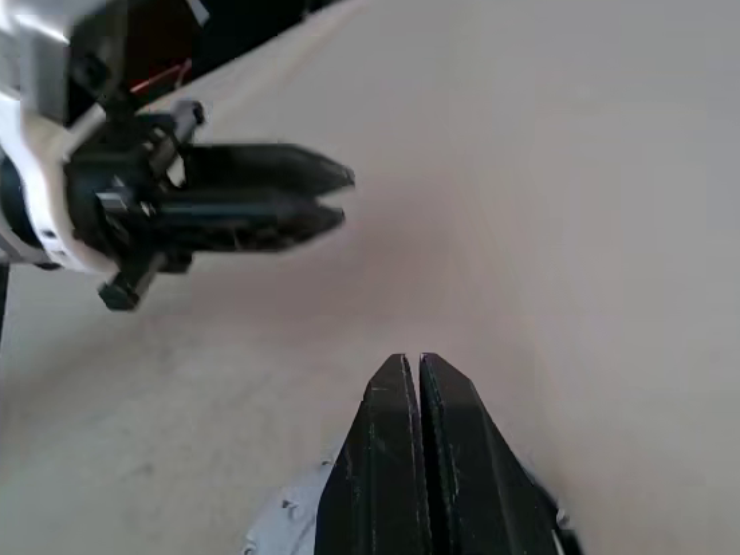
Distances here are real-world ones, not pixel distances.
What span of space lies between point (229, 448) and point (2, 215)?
0.412 ft

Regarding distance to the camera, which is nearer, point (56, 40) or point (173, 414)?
point (56, 40)

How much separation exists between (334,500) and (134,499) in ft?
0.595

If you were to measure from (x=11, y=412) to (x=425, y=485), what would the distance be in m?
0.287

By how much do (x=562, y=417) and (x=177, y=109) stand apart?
0.182 metres

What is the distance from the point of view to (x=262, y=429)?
20.9 centimetres

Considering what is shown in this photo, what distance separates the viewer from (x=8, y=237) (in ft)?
0.664

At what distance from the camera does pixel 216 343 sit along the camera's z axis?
0.246 metres

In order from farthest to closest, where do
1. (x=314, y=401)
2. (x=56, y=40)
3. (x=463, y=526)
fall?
(x=314, y=401)
(x=56, y=40)
(x=463, y=526)

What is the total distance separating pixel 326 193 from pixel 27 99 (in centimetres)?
10.2

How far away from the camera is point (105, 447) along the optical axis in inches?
9.14

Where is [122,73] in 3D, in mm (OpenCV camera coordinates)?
(-90, -74, 192)

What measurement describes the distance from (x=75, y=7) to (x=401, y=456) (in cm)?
16.4

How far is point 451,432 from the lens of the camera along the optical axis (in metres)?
0.073

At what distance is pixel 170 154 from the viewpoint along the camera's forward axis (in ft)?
0.644

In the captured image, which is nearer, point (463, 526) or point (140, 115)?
point (463, 526)

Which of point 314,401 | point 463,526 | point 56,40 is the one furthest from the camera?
point 314,401

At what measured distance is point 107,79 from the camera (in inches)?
7.11

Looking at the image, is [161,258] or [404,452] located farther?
[161,258]

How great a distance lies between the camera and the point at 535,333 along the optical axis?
192mm

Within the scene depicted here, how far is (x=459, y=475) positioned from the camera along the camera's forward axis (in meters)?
0.066

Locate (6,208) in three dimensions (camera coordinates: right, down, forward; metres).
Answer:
(-0.138, -0.026, 0.198)

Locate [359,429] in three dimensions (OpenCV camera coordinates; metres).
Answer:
(-0.001, 0.021, 0.074)
